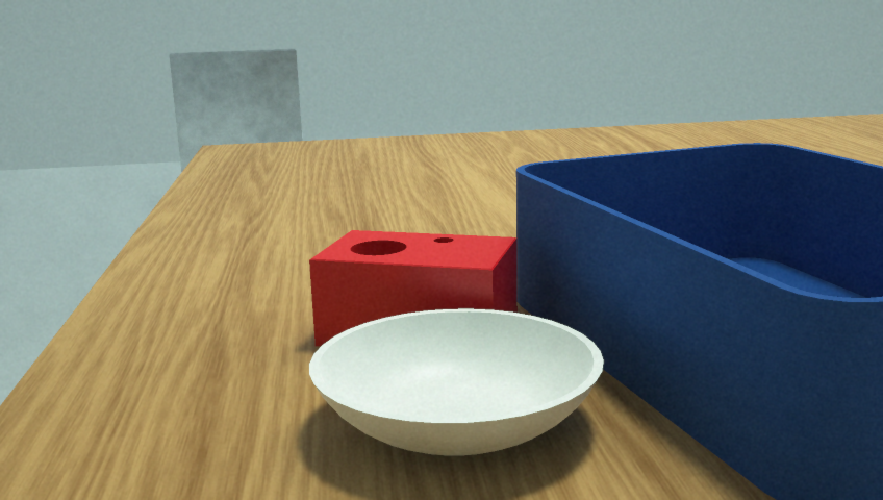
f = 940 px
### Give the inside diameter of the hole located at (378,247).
Around 0.02 metres

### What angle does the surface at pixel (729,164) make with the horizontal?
Around 90°

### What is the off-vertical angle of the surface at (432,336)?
Around 35°

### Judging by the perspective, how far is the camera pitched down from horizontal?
Around 16°

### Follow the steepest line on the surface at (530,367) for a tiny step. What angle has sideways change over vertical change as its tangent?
Around 48°

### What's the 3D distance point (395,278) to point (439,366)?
Around 0.04 metres

